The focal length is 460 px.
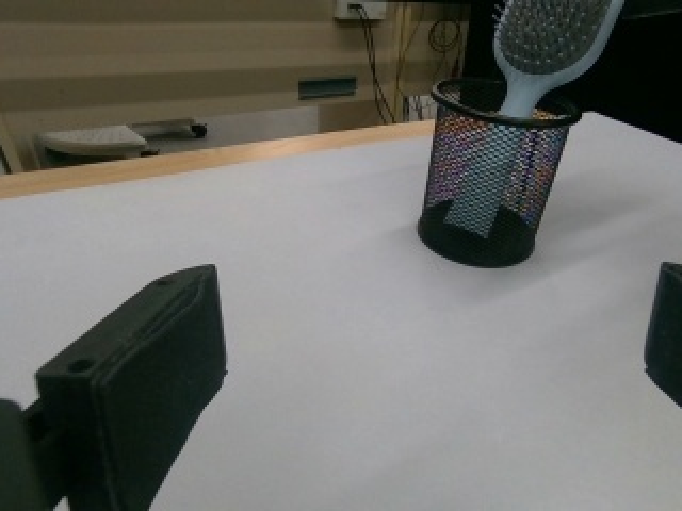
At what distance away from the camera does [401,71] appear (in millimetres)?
1622

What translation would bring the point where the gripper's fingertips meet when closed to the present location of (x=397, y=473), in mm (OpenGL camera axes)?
(1, -76, -62)

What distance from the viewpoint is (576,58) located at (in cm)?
26.1

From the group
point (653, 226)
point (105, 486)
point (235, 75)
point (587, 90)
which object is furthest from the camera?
point (235, 75)

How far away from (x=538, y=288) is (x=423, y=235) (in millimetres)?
84

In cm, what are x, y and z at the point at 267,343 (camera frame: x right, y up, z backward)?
(-3.5, -4.3, -23.1)

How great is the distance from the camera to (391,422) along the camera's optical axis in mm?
193

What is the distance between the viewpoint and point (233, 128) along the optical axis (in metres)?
2.210

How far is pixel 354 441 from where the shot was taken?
0.610 ft

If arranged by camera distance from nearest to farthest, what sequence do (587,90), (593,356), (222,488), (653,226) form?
(222,488) → (593,356) → (653,226) → (587,90)

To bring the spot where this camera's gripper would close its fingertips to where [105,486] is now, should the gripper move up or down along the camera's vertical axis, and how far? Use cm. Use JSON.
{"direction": "down", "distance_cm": 2.1}

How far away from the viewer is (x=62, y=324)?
9.46 inches

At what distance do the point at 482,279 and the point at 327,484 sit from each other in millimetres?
159

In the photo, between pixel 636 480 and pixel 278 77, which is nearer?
pixel 636 480

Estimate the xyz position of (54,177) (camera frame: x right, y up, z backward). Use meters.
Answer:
(-0.245, 0.067, -0.421)

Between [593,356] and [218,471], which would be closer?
[218,471]

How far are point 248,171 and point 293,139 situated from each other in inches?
5.01

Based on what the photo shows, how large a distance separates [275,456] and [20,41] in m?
1.318

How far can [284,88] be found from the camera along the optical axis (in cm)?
148.8

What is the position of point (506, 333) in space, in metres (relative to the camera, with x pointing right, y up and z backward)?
(0.088, -0.042, -0.240)

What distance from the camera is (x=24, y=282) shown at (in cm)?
26.7

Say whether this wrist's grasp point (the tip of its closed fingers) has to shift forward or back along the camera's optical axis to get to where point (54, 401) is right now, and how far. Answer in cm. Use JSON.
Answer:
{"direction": "back", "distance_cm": 5.4}

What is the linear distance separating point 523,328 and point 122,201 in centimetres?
28.8

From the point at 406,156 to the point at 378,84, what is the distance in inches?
49.70

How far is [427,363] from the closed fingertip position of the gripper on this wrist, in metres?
0.120

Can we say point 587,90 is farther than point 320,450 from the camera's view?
Yes

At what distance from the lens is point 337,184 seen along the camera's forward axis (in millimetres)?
387
